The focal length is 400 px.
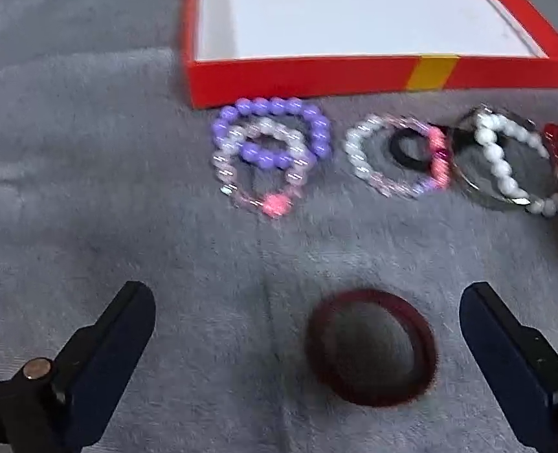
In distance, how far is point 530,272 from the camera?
0.524ft

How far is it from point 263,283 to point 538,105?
21.5 cm

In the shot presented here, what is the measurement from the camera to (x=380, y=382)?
0.142m

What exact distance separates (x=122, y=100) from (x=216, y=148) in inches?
2.86

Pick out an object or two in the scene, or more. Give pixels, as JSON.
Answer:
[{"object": "dark red bangle", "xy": [371, 347]}]

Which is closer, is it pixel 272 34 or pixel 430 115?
pixel 430 115

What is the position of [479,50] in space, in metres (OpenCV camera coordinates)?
(0.146, -0.124, 0.240)

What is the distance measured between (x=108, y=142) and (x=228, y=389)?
0.140 m

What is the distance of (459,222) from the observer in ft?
0.570

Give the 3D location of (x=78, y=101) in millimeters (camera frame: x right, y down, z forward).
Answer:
(-126, -73, 215)

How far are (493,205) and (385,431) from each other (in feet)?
0.394

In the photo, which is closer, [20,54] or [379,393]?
[379,393]

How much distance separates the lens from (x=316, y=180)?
0.186 m

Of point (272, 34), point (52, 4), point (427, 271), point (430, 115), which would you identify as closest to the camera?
point (427, 271)

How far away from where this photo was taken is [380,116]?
7.88 inches

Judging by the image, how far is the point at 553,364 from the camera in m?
0.067

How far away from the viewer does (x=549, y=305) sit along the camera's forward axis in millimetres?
151

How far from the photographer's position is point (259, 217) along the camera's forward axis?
176 millimetres
